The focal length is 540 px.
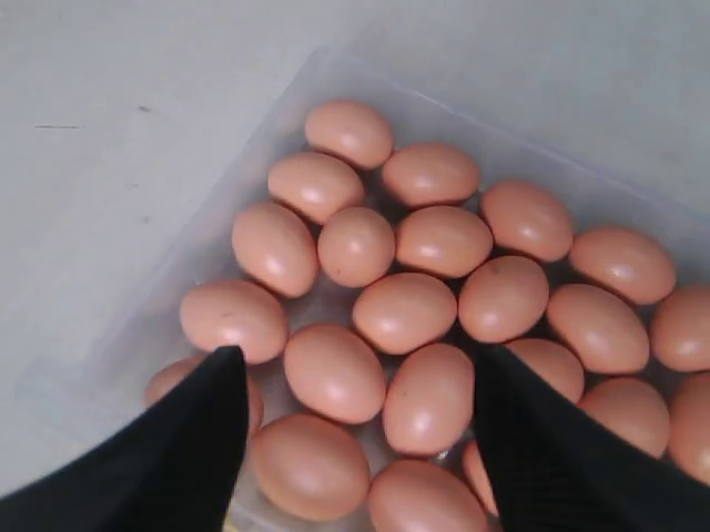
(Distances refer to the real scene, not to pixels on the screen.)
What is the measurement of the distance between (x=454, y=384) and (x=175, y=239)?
0.186 m

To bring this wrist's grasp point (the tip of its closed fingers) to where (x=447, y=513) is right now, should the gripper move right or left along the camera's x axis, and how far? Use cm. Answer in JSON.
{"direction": "right", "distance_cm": 3.9}

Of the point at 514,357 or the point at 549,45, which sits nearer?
the point at 514,357

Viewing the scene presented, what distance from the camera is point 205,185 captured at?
0.351 m

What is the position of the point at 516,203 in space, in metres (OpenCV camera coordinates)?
(0.092, -0.021, 0.307)

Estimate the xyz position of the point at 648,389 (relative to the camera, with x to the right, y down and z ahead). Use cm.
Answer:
(14.5, 7.3, 27.0)

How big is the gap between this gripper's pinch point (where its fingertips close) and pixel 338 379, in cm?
14.3

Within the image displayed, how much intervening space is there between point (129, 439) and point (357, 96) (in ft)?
1.078

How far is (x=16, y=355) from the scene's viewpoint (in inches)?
12.06

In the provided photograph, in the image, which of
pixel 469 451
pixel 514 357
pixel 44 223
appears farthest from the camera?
pixel 44 223

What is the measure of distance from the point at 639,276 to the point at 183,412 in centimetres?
26.8

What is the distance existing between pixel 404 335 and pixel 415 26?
24.5 cm

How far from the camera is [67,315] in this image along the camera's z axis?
31.6 centimetres

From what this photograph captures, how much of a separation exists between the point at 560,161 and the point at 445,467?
21.5 cm

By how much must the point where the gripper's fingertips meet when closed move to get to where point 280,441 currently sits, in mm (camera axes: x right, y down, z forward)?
(-34, 57, 125)

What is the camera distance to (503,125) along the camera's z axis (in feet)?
1.235

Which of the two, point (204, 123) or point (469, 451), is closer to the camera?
point (469, 451)

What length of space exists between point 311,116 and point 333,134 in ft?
0.068

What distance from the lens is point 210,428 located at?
9.4 centimetres

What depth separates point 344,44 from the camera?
0.398 m

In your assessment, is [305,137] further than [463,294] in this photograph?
Yes

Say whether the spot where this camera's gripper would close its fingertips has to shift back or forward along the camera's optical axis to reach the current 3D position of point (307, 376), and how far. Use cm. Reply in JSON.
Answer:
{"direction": "forward", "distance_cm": 14.2}

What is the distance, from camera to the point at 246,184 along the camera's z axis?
0.341 metres

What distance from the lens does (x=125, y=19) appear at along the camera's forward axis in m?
0.402

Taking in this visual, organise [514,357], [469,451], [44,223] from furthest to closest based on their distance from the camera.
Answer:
[44,223] → [469,451] → [514,357]

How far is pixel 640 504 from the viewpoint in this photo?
0.063 m

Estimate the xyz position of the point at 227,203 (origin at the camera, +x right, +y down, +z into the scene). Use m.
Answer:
(-0.078, -0.024, 0.340)
